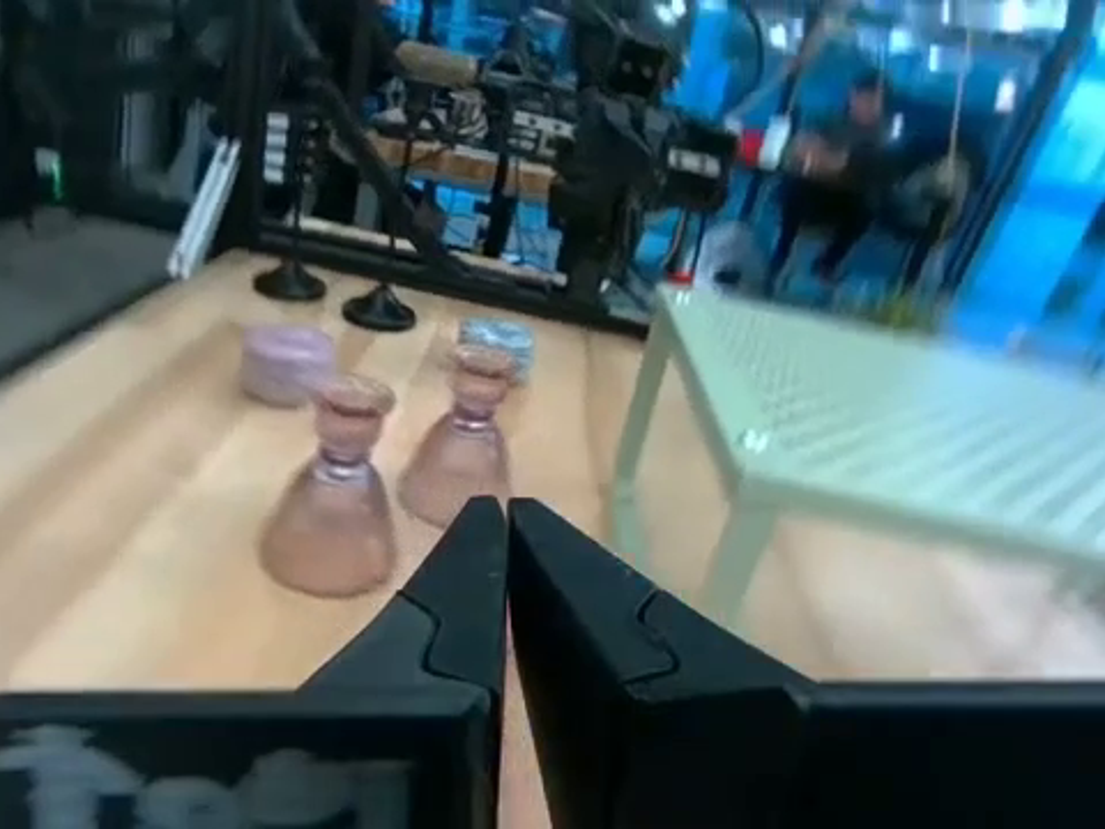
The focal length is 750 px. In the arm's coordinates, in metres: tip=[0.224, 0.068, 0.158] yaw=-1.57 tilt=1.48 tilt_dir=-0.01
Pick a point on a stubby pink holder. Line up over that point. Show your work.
Stubby pink holder: at (284, 348)
Spot straight below the gripper: below the image
Offset right in the image ≈ -0.099 m
Offset up in the image ≈ 0.368 m
Image right, in the arm's axes = (cos(yaw), sin(yaw)) = (cos(-1.57), sin(-1.57)) = (0.001, -1.000)
Image up, in the arm's axes = (-sin(yaw), cos(yaw)) = (1.000, 0.001)
Move = offset right × image right + offset up × image up = -0.099 × (0.001, -1.000) + 0.368 × (1.000, 0.001) = (0.368, 0.099) m
Goal = tip + move = (0.224, 0.068) + (0.368, 0.099) = (0.592, 0.167) m
Length of the move = √(0.368² + 0.099²) = 0.381 m
Lined up already (within 0.02 m)? 0.381 ≥ 0.02, so no
